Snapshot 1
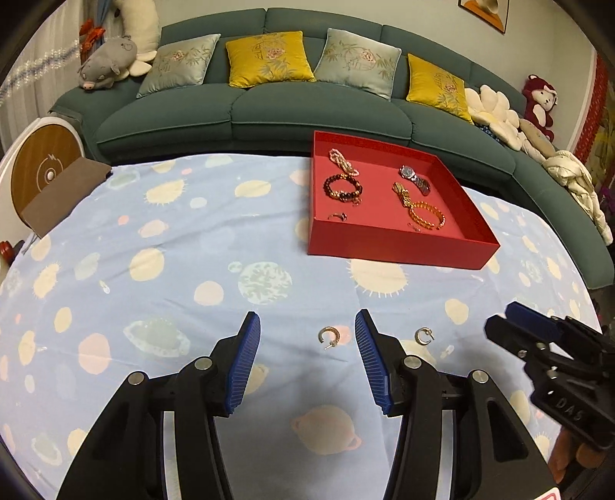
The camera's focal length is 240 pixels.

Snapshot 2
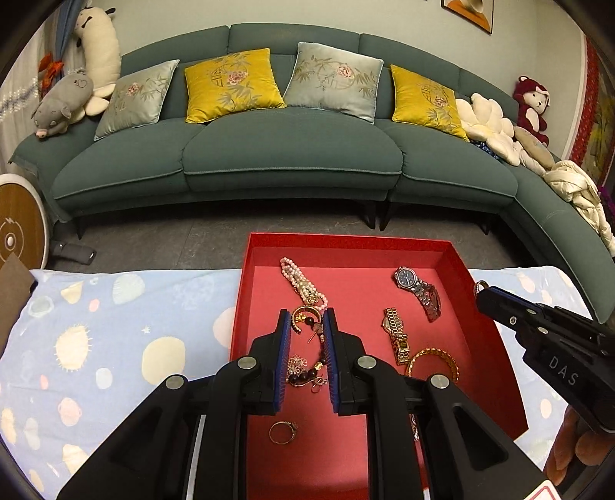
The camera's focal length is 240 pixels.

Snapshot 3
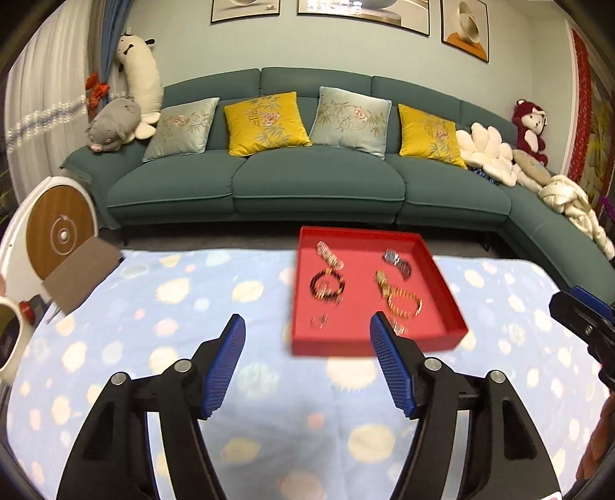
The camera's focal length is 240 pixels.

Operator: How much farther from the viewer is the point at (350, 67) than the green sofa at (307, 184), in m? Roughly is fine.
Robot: 0.31 m
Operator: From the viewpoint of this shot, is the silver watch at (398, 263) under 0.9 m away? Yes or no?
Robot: yes
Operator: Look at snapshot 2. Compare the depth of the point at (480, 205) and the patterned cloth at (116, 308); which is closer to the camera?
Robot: the patterned cloth at (116, 308)
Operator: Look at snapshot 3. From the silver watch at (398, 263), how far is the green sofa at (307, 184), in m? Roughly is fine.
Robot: 0.56 m
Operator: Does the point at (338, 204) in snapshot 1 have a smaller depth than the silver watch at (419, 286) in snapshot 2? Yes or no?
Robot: no
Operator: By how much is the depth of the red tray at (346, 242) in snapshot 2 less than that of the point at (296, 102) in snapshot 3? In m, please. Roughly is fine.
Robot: 0.93 m
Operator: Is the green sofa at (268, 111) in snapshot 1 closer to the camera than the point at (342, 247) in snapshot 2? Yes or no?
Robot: no
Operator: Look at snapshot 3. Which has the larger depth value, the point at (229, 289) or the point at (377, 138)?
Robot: the point at (377, 138)
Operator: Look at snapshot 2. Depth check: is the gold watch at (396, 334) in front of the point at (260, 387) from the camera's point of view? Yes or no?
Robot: no
